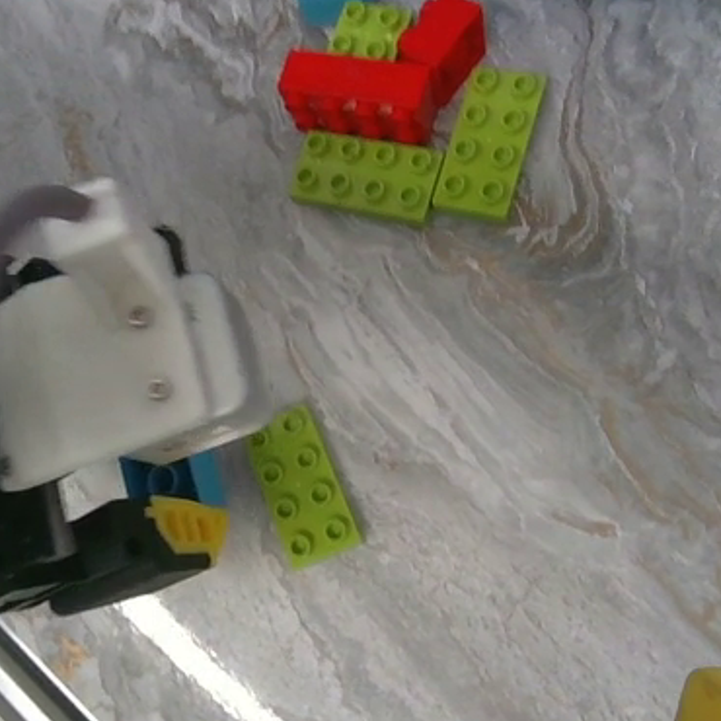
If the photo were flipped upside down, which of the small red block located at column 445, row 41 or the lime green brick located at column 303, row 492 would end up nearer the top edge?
the lime green brick
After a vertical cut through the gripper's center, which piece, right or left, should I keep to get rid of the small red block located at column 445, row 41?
left
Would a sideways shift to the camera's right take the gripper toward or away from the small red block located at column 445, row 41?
toward
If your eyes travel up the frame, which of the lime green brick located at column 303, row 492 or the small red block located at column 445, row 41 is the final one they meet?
the small red block
